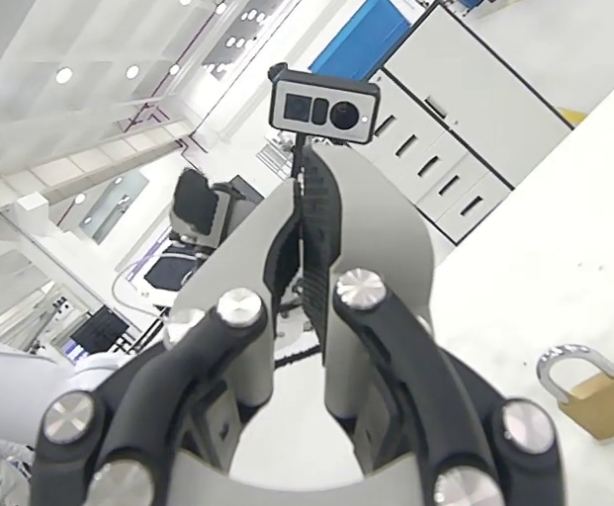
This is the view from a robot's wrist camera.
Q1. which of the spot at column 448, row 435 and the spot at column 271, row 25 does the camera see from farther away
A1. the spot at column 271, row 25

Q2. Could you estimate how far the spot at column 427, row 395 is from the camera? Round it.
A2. approx. 3 inches

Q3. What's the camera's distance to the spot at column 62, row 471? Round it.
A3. approx. 3 inches

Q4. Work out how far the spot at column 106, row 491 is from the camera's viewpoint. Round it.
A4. approx. 3 inches

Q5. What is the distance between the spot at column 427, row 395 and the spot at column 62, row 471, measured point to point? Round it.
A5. approx. 2 inches

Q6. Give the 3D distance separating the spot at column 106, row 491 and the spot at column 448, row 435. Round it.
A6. approx. 2 inches

